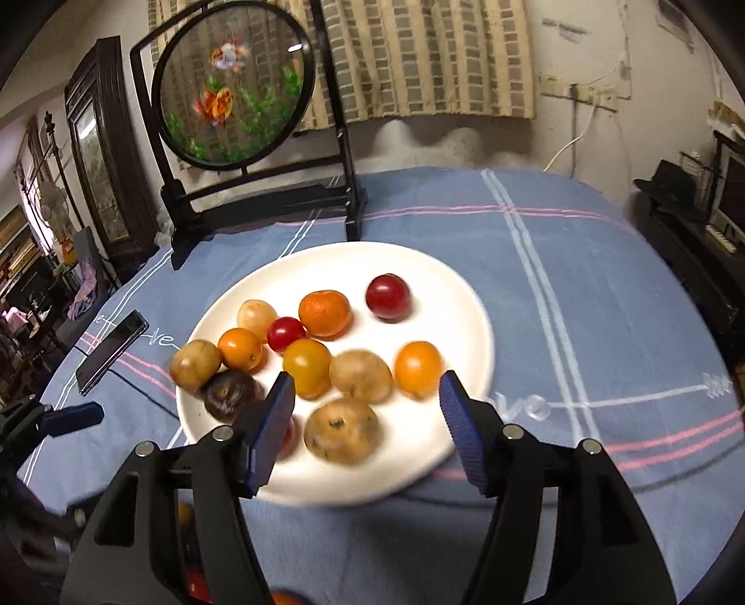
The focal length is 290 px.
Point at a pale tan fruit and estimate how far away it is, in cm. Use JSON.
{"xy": [361, 376], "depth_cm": 17.4}
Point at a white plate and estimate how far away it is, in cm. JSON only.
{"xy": [466, 289], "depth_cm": 22.4}
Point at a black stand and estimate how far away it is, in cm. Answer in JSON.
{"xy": [233, 89], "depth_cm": 30.1}
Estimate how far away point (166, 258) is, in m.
0.461
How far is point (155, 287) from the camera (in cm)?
39.0
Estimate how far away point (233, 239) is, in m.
0.446
